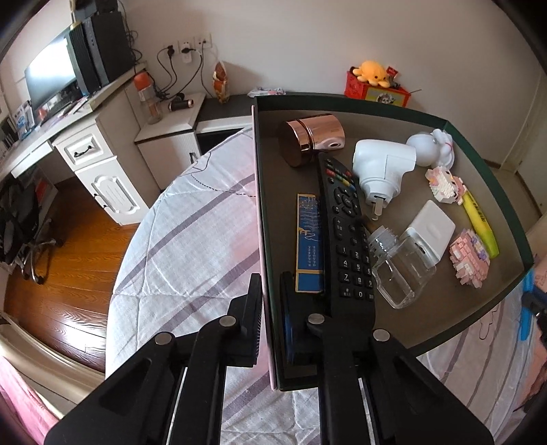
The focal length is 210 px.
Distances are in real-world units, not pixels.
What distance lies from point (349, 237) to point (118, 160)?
0.89 metres

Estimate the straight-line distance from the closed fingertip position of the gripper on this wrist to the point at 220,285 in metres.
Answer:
0.04

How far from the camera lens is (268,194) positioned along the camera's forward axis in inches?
7.00

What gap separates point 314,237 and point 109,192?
103.1cm

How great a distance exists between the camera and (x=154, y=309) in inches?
5.06

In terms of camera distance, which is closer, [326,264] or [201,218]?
[326,264]

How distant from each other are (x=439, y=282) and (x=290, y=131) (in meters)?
0.18

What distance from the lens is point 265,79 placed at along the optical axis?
939 millimetres

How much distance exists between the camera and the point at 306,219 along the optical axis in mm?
150

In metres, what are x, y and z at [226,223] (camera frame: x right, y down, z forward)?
(-0.034, -0.001, 0.169)

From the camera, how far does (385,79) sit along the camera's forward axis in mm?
759

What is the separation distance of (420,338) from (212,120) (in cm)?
98.8

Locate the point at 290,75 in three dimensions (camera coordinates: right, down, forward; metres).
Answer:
(0.117, -0.808, 0.927)

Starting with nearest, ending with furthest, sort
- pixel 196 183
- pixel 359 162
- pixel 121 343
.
pixel 121 343
pixel 359 162
pixel 196 183

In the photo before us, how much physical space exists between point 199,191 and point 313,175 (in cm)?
10.9

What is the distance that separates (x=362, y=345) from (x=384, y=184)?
130mm

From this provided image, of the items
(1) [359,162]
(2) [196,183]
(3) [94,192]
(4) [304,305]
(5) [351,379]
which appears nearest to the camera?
(5) [351,379]

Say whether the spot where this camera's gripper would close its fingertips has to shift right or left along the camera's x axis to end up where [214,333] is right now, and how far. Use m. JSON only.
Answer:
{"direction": "left", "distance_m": 0.019}

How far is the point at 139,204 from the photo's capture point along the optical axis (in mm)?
898

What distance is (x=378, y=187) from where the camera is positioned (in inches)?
5.95

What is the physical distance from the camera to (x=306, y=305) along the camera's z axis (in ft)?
0.27

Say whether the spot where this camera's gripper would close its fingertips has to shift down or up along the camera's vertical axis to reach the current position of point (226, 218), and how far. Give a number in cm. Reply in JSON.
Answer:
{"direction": "up", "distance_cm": 4.0}

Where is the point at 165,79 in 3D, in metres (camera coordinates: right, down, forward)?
(-0.548, -0.774, 0.826)

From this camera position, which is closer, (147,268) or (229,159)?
(147,268)

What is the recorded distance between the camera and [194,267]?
14.8cm

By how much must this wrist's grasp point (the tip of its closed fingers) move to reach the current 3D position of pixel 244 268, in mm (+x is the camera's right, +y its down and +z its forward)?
(-16, -4, 17)

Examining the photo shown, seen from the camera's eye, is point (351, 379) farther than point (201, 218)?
No
